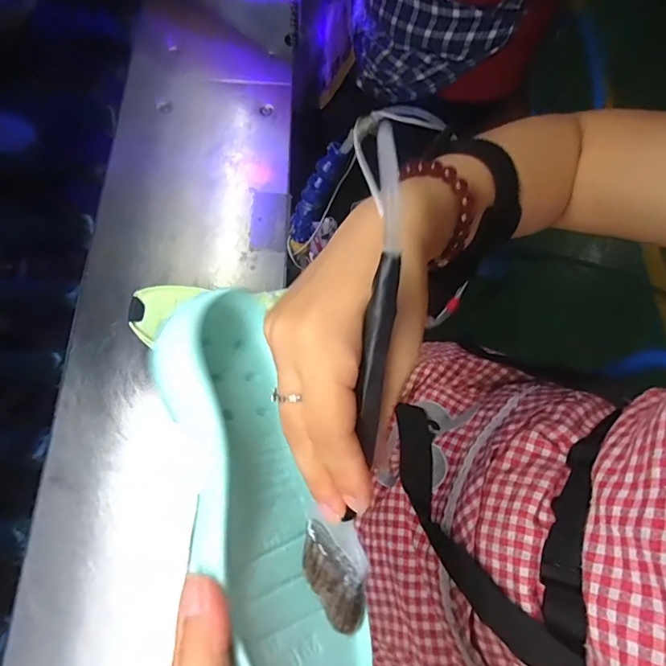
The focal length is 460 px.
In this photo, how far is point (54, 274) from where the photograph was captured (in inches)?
24.76

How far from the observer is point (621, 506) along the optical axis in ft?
0.806

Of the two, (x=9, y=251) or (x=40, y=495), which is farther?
(x=9, y=251)

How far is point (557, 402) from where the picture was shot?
1.253 feet

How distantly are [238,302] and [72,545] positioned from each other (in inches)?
13.82

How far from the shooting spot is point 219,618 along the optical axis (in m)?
0.171

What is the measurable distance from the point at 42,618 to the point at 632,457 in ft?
1.615

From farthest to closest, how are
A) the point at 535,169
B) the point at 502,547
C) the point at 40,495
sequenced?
the point at 40,495 → the point at 502,547 → the point at 535,169

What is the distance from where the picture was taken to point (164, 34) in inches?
27.66

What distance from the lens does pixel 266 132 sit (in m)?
0.657

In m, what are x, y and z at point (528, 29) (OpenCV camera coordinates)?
(0.297, -0.463, 0.707)

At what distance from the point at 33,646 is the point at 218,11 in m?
0.890

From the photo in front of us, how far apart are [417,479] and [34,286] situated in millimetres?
552

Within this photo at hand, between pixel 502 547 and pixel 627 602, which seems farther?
pixel 502 547

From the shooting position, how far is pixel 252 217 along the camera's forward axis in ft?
1.935

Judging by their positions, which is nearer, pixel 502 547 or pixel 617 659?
pixel 617 659

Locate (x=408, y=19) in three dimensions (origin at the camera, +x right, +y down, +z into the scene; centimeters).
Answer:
(11.8, -49.2, 72.9)

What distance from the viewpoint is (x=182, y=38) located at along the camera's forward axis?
69.2 centimetres

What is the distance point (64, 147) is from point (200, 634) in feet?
2.389

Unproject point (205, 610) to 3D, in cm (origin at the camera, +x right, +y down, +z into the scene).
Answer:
(-4.7, 10.3, 17.3)

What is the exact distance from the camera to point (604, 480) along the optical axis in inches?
10.62

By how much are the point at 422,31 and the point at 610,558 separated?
0.767m

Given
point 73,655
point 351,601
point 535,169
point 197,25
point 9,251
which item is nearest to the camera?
point 351,601
